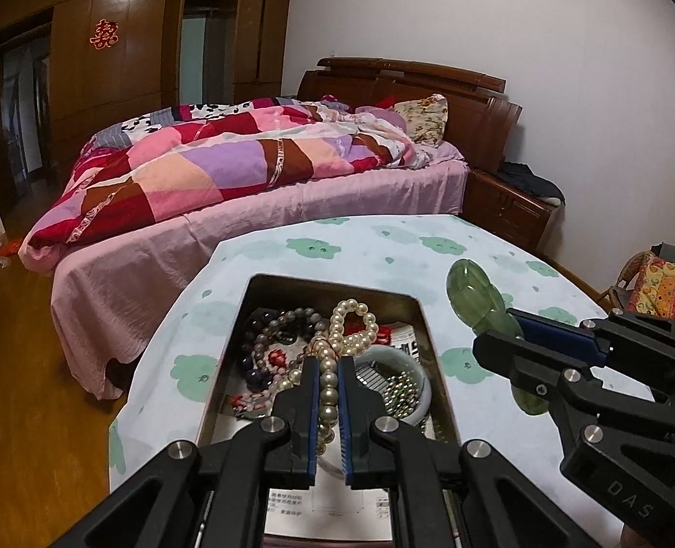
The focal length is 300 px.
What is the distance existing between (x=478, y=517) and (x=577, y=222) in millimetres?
2003

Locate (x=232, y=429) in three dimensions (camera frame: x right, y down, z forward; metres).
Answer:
(-0.068, 0.101, 0.169)

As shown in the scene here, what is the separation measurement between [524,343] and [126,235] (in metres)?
0.793

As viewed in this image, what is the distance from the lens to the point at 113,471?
138 millimetres

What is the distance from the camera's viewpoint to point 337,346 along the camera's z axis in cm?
13.4

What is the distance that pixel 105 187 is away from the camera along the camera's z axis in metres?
0.638

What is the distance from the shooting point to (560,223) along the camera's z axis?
58.11 inches

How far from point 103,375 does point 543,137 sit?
7.749ft

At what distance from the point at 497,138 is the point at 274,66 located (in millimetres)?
2685

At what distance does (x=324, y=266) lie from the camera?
34.4cm

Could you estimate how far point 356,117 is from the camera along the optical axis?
1.479m

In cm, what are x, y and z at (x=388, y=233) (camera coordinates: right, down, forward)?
(7.3, -5.9, 42.5)

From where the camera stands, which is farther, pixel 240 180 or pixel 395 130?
pixel 395 130

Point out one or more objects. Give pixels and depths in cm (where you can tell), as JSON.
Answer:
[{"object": "pearl string", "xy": [355, 327]}, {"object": "tin", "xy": [429, 355], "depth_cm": 21.3}, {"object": "worktop", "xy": [370, 249], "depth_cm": 38.5}]

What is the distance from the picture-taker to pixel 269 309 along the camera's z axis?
26.4 centimetres

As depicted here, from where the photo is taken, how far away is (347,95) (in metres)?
2.123

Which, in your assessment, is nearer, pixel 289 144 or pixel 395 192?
pixel 289 144

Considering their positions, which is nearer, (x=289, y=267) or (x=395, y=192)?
(x=289, y=267)
